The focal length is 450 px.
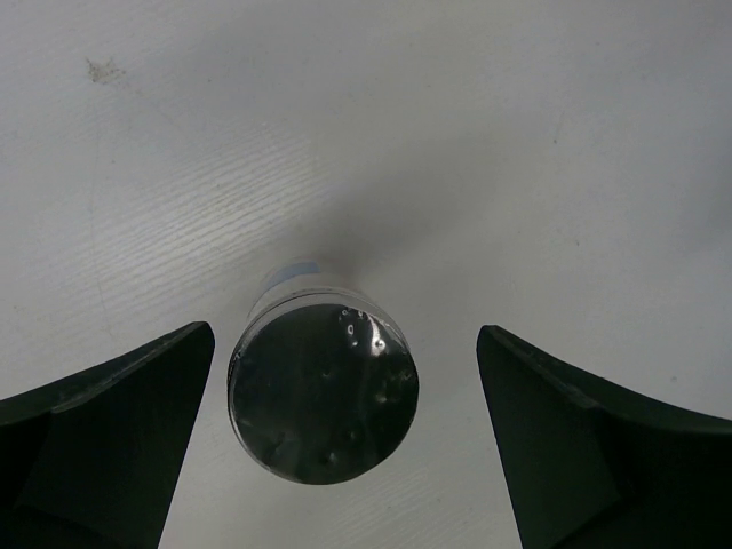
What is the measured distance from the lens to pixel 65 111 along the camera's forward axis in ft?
0.785

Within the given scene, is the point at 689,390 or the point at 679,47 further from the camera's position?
the point at 689,390

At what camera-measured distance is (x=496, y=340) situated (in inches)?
5.08

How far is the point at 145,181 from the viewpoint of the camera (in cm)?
25.0

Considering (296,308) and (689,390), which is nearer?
(296,308)

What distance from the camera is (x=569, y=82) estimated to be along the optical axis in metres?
0.284

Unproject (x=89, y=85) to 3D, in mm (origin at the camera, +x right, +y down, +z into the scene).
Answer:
(-147, -107, 240)

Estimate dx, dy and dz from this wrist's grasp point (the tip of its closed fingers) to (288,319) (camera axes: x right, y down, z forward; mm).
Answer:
(-15, -6, -23)

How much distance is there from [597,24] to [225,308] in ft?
0.965

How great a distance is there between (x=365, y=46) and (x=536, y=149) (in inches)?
4.93

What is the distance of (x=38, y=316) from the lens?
249 millimetres

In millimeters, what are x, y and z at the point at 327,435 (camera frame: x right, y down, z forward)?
(-10, 45, 130)

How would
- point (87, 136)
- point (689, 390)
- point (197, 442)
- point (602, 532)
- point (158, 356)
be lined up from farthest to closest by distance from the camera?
point (689, 390)
point (197, 442)
point (87, 136)
point (158, 356)
point (602, 532)

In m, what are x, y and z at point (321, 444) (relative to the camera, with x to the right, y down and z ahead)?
(-0.011, 0.047, 0.130)

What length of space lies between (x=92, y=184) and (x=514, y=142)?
0.826 ft

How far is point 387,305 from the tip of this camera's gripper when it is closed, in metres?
0.134

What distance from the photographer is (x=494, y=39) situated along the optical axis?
0.895ft

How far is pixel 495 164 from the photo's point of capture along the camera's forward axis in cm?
28.2

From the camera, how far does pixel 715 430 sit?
0.194ft

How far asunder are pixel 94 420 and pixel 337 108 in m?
0.223

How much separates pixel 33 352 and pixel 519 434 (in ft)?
0.872

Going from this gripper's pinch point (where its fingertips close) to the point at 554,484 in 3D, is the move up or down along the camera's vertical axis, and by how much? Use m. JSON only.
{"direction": "down", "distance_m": 0.025}

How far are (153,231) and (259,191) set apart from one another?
64mm

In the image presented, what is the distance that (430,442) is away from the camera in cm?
29.8

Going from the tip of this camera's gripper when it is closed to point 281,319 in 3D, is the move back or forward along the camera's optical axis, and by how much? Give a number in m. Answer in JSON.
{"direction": "back", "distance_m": 0.023}

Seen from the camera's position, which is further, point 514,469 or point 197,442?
point 197,442

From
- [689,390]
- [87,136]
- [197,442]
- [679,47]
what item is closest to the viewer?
[87,136]
